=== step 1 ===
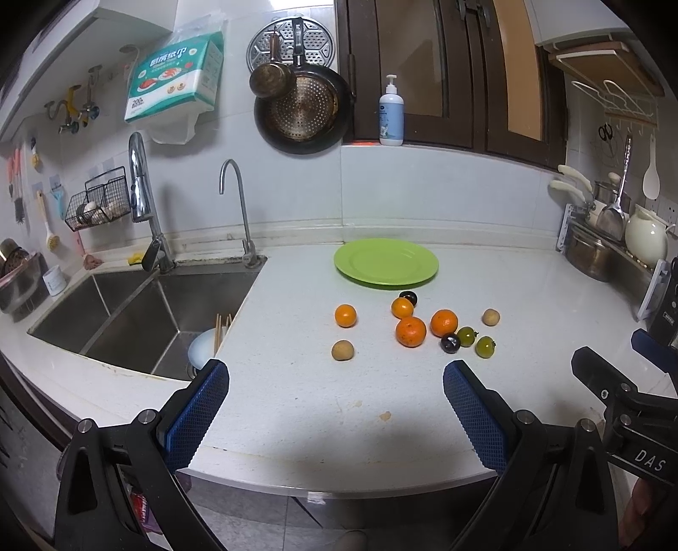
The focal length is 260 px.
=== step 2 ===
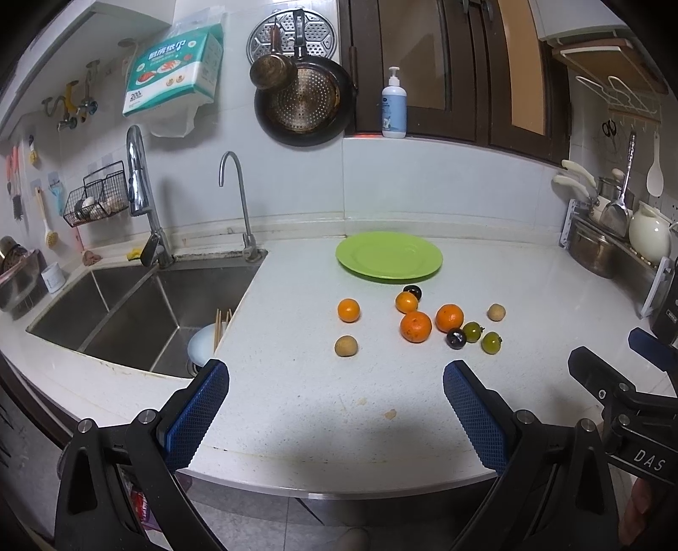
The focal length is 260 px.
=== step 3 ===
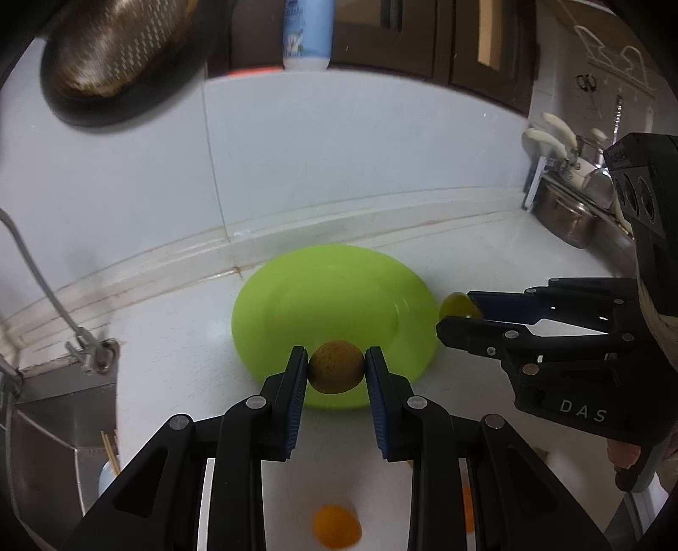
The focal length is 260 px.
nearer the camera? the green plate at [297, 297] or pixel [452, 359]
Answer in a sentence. Comparing the green plate at [297, 297] and pixel [452, 359], the smaller distance from the camera belongs to pixel [452, 359].
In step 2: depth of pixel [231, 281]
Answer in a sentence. Pixel [231, 281] appears at a camera distance of 0.593 m.
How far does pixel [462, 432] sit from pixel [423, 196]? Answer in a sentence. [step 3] The distance from pixel [423, 196] to pixel [462, 432] is 0.415 m.
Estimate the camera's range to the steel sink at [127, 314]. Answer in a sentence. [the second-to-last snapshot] From the look of it, the steel sink at [127, 314] is 0.481 m from the camera.
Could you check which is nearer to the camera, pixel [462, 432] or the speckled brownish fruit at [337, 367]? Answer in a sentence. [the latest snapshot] Of pixel [462, 432] and the speckled brownish fruit at [337, 367], nearest the camera position is pixel [462, 432].
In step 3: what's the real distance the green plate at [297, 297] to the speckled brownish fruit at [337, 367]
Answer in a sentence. Measured in 3D, the distance from the green plate at [297, 297] to the speckled brownish fruit at [337, 367] is 0.197 m.
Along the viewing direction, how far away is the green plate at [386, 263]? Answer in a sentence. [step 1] The green plate at [386, 263] appears at a camera distance of 0.547 m.
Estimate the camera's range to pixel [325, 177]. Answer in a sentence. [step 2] The camera is separated from pixel [325, 177] by 0.584 m.
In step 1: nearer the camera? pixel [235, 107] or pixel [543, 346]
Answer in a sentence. Out of pixel [235, 107] and pixel [543, 346], closest to the camera is pixel [543, 346].
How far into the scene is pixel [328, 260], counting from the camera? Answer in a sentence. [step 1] The z-distance from the camera to pixel [328, 260] is 0.582 m.
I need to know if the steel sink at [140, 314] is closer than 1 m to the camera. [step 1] yes
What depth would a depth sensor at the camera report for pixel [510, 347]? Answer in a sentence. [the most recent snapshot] The z-distance from the camera to pixel [510, 347] is 0.092 m.
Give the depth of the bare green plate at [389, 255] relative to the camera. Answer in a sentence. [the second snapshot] Along the camera's viewing axis, the bare green plate at [389, 255] is 0.540 m out.
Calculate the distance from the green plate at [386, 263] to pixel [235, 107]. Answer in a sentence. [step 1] The distance from the green plate at [386, 263] to pixel [235, 107] is 0.525 m.
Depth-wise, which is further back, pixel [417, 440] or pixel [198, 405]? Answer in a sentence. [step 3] Of pixel [417, 440] and pixel [198, 405], the one sitting further away is pixel [198, 405].
